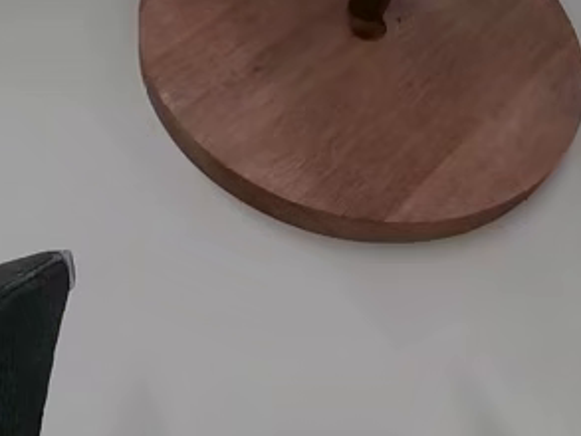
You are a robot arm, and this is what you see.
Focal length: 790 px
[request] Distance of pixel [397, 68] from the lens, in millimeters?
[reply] 239
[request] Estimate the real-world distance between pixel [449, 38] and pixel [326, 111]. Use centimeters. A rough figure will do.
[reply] 5
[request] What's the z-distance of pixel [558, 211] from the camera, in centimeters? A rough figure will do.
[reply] 24
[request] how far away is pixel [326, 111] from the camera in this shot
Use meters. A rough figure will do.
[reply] 0.23
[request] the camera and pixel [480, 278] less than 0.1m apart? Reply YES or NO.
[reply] NO
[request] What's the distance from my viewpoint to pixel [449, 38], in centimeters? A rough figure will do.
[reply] 25
